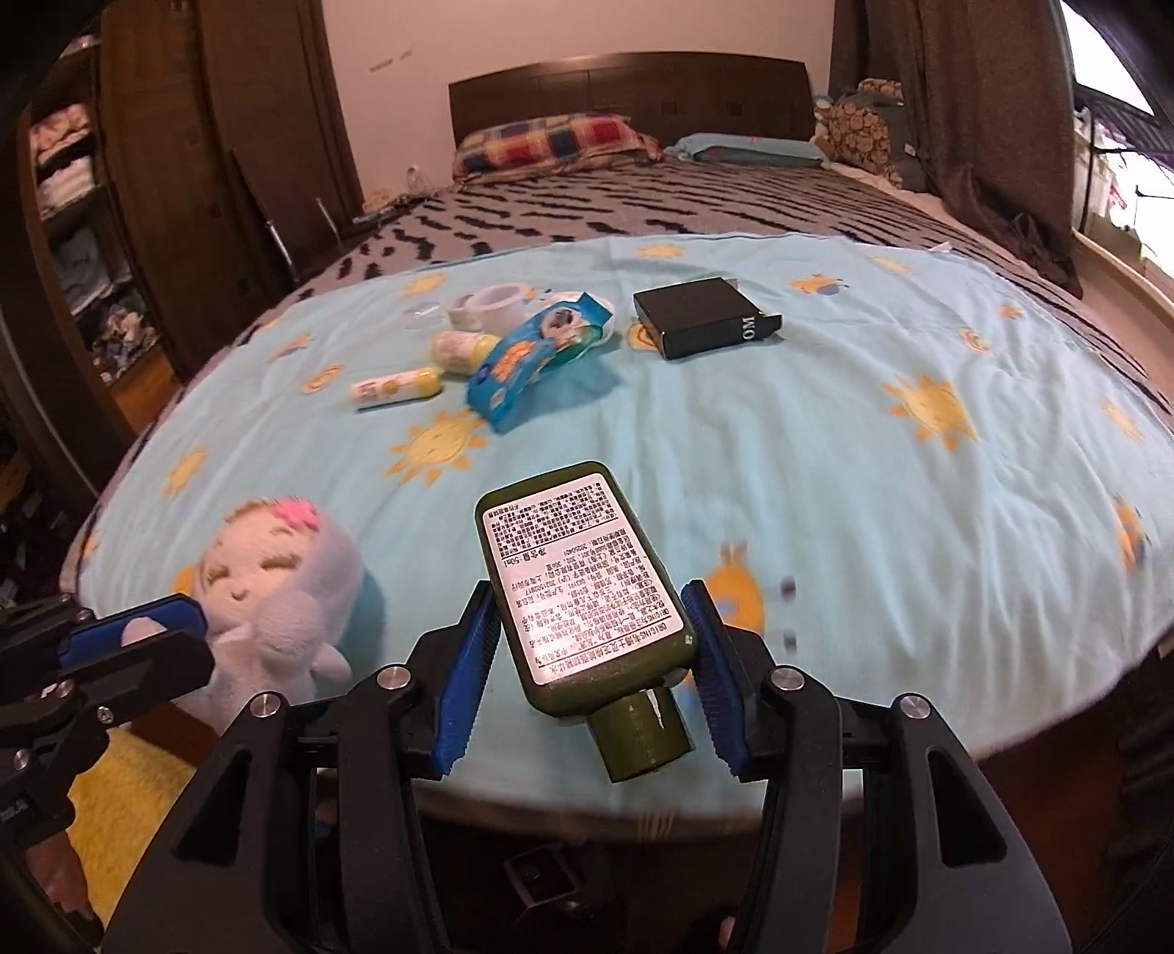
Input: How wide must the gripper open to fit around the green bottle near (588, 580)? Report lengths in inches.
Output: ~1.5 in.
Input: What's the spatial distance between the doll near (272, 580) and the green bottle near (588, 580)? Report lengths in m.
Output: ~0.110 m.
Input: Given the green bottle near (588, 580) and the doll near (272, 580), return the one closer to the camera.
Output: The green bottle.
